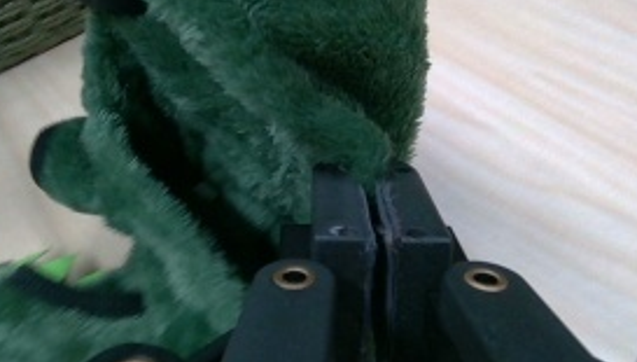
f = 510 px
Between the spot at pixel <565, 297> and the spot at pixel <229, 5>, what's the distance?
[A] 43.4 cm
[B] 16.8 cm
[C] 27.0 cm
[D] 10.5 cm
B
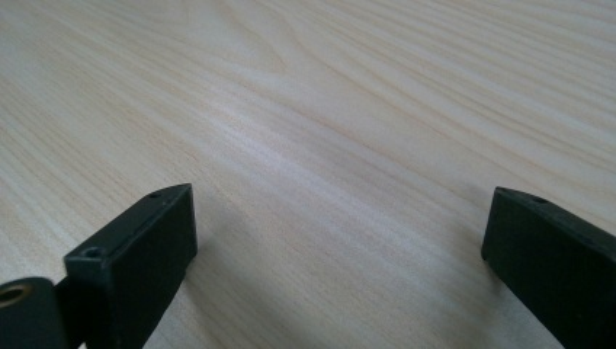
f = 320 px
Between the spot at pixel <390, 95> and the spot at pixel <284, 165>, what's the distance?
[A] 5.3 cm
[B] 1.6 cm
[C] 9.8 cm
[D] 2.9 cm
A
